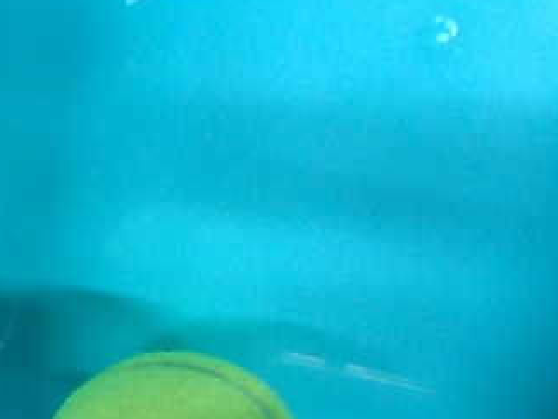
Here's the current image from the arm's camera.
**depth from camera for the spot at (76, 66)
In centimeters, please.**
16.2 centimeters.

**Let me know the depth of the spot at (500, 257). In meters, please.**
The spot at (500, 257) sits about 0.196 meters away.

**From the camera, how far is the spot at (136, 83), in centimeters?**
Around 16.6 centimeters.

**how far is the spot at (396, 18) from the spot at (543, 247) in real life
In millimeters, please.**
roughly 79 millimeters

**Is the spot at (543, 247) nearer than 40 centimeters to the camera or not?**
Yes

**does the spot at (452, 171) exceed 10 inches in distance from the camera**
No

